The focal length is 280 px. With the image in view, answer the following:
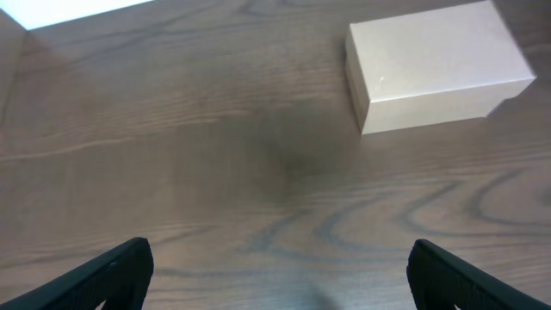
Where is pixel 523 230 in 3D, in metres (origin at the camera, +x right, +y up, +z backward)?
(0.322, -0.098, -0.363)

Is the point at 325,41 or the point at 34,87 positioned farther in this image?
the point at 34,87

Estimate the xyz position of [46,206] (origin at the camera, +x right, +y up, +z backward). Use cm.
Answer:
(-39.9, -8.7, -47.7)

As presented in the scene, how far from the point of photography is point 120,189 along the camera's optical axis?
468 mm

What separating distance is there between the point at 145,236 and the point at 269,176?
0.703 ft

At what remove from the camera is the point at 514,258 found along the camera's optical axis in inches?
13.88

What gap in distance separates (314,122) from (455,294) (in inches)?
15.79

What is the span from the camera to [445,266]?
0.075m

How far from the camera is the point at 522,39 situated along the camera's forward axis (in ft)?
1.521

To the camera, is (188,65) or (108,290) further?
(188,65)

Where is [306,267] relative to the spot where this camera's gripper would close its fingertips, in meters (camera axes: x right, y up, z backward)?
(0.041, -0.120, -0.288)

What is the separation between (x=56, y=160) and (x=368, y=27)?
1.897 feet

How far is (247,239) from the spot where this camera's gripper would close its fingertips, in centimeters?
32.9

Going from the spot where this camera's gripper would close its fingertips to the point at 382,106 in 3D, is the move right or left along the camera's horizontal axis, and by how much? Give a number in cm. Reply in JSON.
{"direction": "right", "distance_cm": 13.5}

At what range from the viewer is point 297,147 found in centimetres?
45.0

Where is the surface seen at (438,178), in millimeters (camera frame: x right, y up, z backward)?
(232, -33, -402)

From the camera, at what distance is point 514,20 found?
1.572 feet

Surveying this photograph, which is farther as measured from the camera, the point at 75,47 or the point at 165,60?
the point at 75,47

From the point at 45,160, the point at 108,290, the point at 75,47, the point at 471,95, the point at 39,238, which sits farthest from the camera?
the point at 75,47

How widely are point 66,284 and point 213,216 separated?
1.232ft

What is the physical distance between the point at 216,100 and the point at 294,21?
224 mm

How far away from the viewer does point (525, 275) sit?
34.5 centimetres

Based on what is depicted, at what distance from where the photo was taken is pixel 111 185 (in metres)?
0.473

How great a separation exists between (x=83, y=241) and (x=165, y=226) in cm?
14.1

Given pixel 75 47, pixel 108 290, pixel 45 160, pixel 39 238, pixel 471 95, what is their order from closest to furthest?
pixel 108 290, pixel 471 95, pixel 39 238, pixel 45 160, pixel 75 47

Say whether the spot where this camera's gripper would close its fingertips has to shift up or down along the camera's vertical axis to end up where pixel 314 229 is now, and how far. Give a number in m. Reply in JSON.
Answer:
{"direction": "down", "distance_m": 0.072}

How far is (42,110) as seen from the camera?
55.8 centimetres
